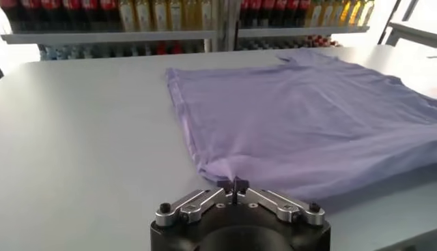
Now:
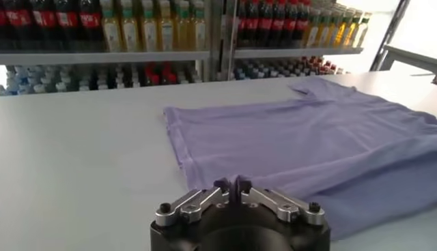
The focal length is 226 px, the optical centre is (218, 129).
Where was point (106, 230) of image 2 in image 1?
[120, 137]
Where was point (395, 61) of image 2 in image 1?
[400, 39]
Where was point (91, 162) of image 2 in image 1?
[110, 101]
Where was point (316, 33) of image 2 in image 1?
[320, 12]
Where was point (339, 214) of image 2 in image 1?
[286, 135]
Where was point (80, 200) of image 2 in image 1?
[103, 121]
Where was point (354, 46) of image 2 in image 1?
[359, 24]
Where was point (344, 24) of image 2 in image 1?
[349, 2]
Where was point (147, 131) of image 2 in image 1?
[152, 84]
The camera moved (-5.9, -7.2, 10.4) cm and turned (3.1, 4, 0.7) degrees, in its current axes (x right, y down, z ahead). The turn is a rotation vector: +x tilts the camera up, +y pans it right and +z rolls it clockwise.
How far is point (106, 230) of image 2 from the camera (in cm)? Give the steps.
In image 1: (120, 137)
Lens distortion: small
Corrected for the turn = (120, 137) rotated by (-3.1, -4, -0.7) degrees = (100, 151)
Shift in y = 151 - 230 = -79 px
Pixels from centre = 151 - 129 = 22 px
Depth = (focal length × move down - pixels from centre × move ahead) / shift = (226 × (-7.2) - 22 × 10.4) / (-79) = (-1627.2 - 228.8) / (-79) = -1856 / (-79) = 23.5 cm
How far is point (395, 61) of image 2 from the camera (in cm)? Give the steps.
In image 1: (400, 39)
Lens distortion: small
Corrected for the turn = (400, 39) rotated by (-3.1, -4, -0.7) degrees = (371, 55)
Shift in x = 371 - 395 = -24 px
Pixels from centre = 371 - 218 = 153 px
Depth = (focal length × move right - pixels from centre × move ahead) / shift = (226 × (-5.9) - 153 × 10.4) / (-24) = (-1333.4 - 1591.2) / (-24) = -2924.6 / (-24) = 121.9 cm
